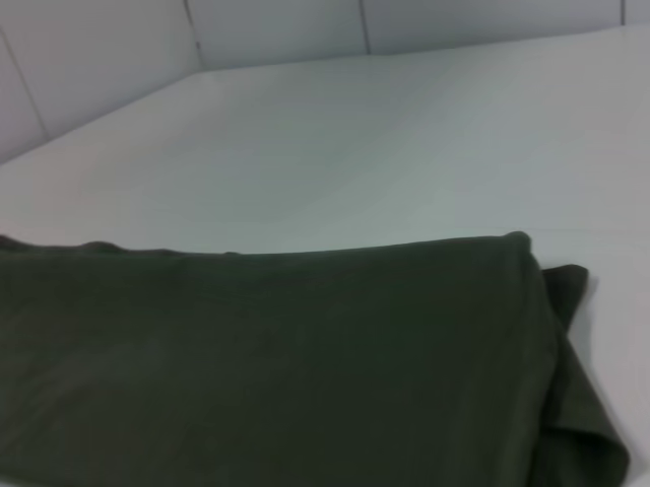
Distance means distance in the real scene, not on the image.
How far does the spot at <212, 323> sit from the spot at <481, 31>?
About 73.0 cm
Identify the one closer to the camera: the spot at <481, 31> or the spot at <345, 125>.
The spot at <345, 125>
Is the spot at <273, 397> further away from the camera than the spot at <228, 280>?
Nope
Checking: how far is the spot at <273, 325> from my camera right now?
About 38.0 cm
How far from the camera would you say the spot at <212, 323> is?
About 39.8 cm
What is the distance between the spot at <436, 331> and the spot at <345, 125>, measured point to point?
About 45.7 cm
